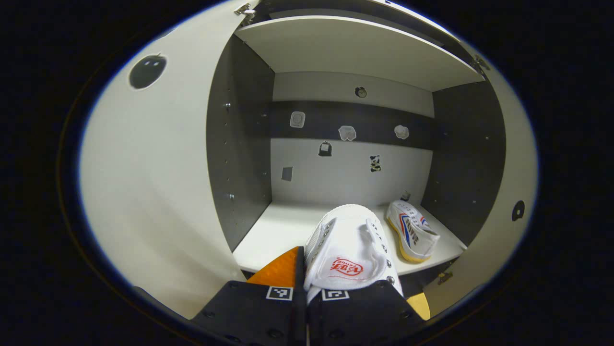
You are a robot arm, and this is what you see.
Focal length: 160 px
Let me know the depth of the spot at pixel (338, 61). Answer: 0.269 m
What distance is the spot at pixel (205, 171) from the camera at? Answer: 0.140 m
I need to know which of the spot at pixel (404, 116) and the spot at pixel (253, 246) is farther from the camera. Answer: The spot at pixel (404, 116)
